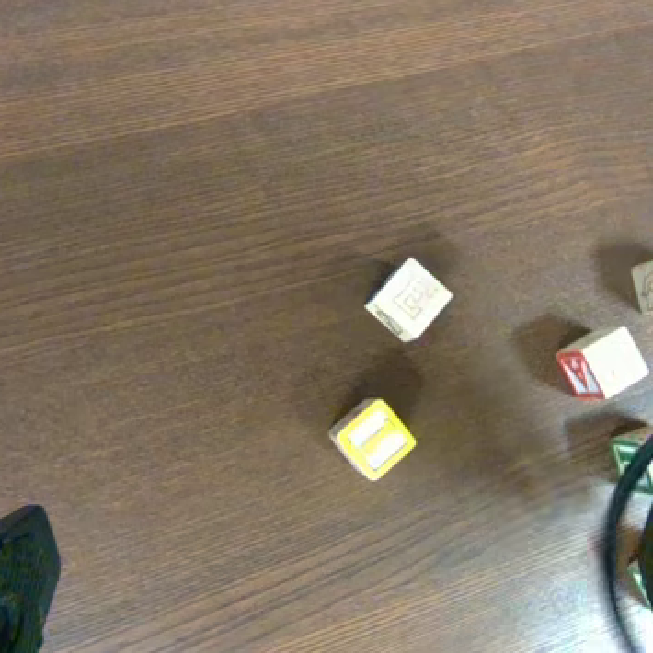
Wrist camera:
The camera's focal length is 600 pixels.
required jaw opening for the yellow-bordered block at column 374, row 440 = 3.1 cm
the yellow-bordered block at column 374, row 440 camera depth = 29.3 cm
